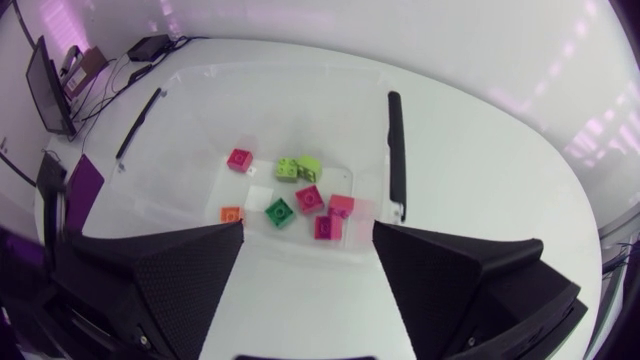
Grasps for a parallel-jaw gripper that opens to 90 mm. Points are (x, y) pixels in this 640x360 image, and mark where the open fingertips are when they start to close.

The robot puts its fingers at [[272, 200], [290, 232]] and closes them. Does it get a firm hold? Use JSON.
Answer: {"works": true}

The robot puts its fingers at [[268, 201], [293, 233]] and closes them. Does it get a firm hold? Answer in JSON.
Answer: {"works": true}

